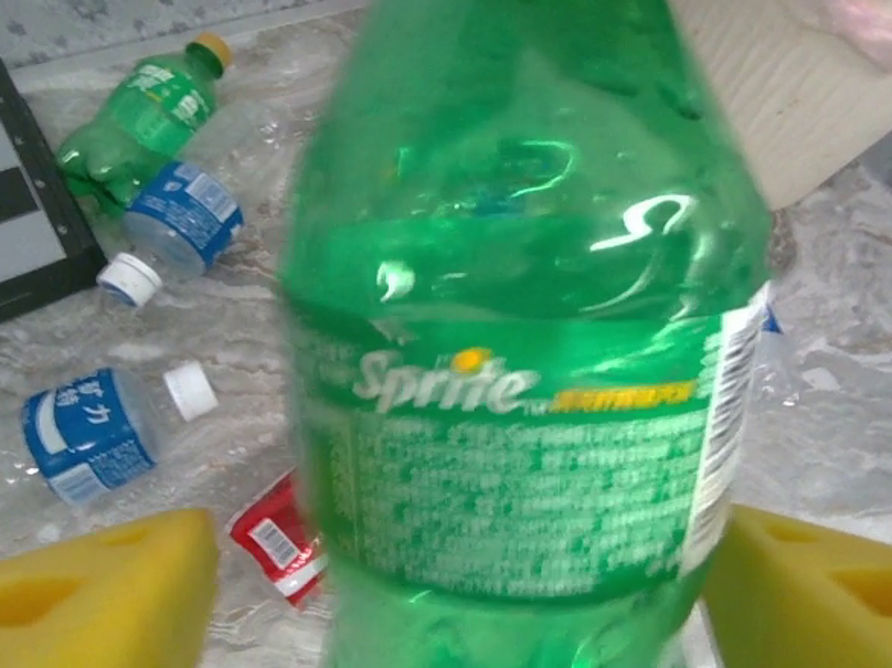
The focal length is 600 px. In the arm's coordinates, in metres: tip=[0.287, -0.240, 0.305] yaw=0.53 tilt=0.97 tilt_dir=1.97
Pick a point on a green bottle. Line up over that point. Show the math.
Green bottle: at (165, 101)
Where the gripper would land: (453, 541)
Offset right in the picture ≈ -0.158 m
Offset up in the picture ≈ 0.313 m
Picture right, in the arm's axes = (cos(yaw), sin(yaw)) = (cos(0.53), sin(0.53)) = (0.863, 0.506)
Picture up, in the arm's axes = (-sin(yaw), cos(yaw)) = (-0.506, 0.863)
Move = offset right * picture right + offset up * picture up = -0.158 * (0.863, 0.506) + 0.313 * (-0.506, 0.863) = (-0.295, 0.190) m
New position = tip + move = (0.287, -0.240) + (-0.295, 0.190) = (-0.008, -0.050) m
Length of the move = sqrt((-0.295)^2 + 0.190^2) = 0.351 m
Lined up already (within 0.02 m)? 0.351 >= 0.02, so no
